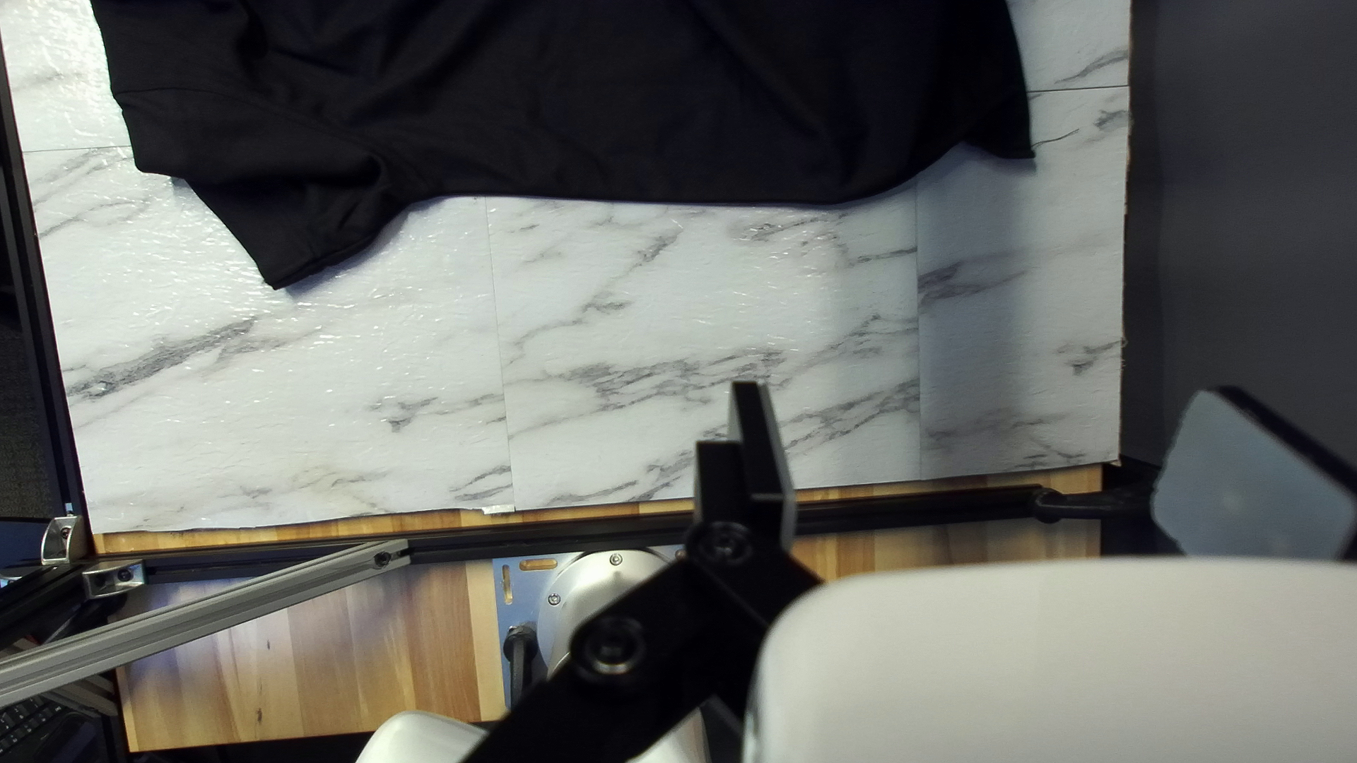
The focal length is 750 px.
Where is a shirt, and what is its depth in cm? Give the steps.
Location: (637, 99)
Edges: (132, 144), (1030, 144)
Size in pixels = 1030 - 132 = 898 px
True size: about 61.1 cm
Depth = focal length * true size / size in pixels = 750 * 61.1 / 898 = 51.0 cm
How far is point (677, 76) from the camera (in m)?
0.517
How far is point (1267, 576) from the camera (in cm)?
7.5
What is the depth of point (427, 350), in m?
0.538
